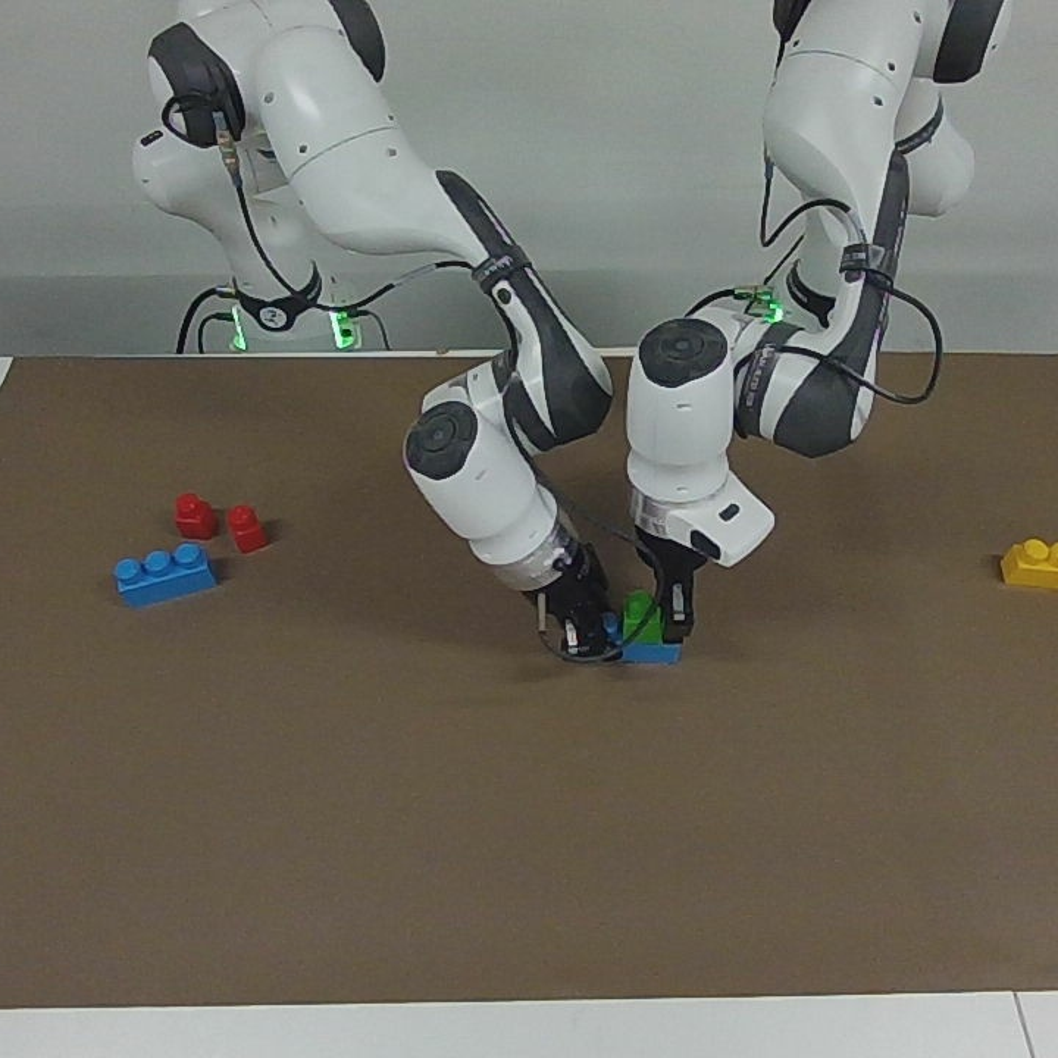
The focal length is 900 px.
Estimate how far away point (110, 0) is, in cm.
144.1
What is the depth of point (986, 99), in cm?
163.1
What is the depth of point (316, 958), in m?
0.799
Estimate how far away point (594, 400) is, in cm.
78.8
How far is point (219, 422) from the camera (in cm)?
116.5
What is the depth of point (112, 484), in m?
1.101
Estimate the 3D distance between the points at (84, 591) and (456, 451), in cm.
55.7
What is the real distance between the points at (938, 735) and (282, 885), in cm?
66.2
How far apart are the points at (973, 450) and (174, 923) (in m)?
1.041
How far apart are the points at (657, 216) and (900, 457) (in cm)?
89.2
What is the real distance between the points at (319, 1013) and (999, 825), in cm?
65.4
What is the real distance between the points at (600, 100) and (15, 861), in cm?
144.7
